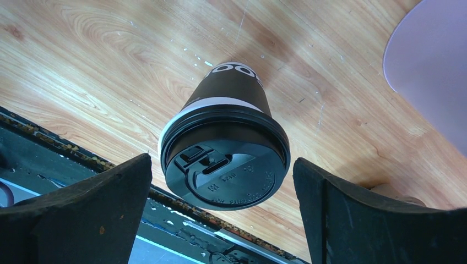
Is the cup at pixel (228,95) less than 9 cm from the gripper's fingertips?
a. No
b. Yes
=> b
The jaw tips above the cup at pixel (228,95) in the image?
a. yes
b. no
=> b
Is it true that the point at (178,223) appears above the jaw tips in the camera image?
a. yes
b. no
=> b
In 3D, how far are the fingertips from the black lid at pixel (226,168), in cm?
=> 0.7 cm
